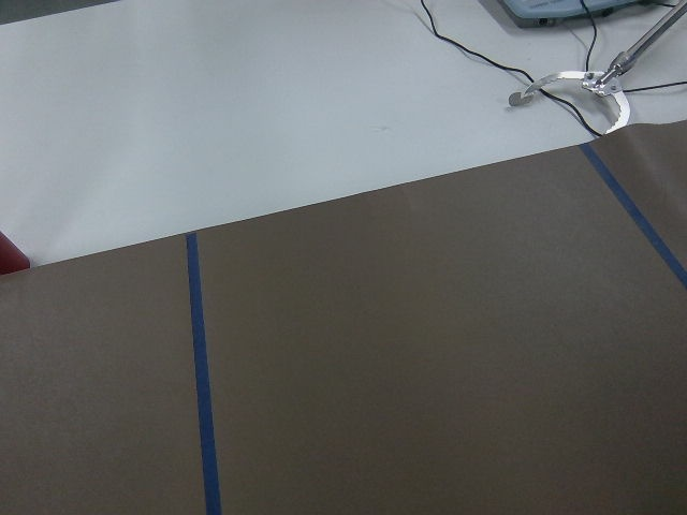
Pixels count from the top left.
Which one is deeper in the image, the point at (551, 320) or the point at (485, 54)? the point at (485, 54)
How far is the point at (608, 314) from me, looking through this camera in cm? roughly 40.0 centimeters
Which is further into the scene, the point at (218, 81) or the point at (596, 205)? the point at (218, 81)
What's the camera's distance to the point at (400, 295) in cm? roughly 42.3 centimeters
